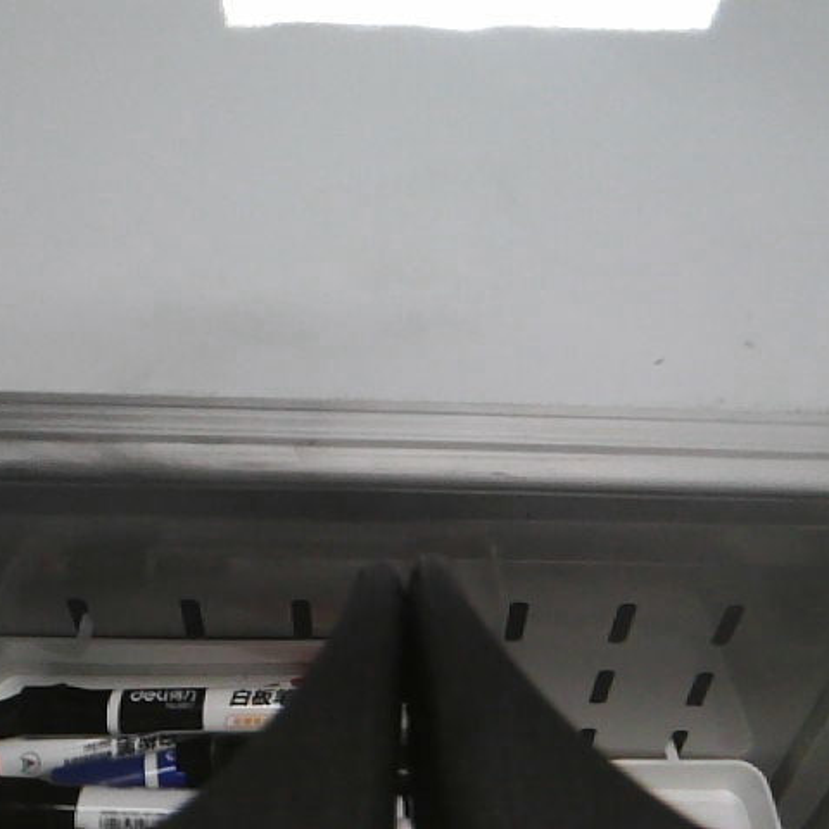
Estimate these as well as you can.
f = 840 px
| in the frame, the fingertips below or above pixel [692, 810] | above |
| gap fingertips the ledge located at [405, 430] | 0.082 meters |
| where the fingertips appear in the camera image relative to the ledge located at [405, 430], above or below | below |
